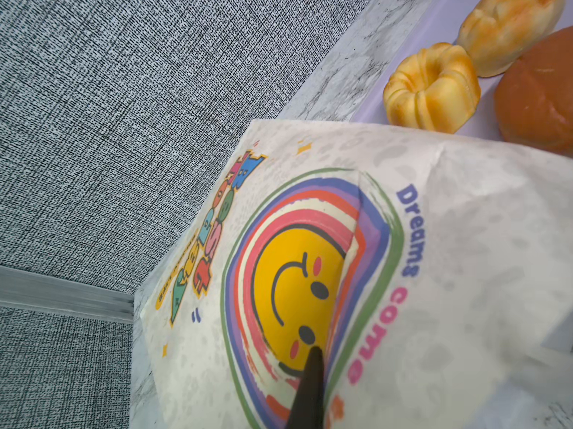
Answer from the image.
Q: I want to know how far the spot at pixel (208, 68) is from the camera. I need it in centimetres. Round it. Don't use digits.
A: forty-six centimetres
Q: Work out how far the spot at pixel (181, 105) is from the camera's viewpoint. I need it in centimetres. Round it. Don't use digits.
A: forty-seven centimetres
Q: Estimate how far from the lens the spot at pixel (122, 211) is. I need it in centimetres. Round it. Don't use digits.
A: fifty-two centimetres
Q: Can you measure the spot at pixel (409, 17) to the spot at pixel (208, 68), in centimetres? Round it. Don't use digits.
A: thirty-three centimetres
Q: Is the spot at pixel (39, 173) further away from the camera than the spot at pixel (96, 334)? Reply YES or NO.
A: NO
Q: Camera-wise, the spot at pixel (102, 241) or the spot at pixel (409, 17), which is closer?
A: the spot at pixel (409, 17)
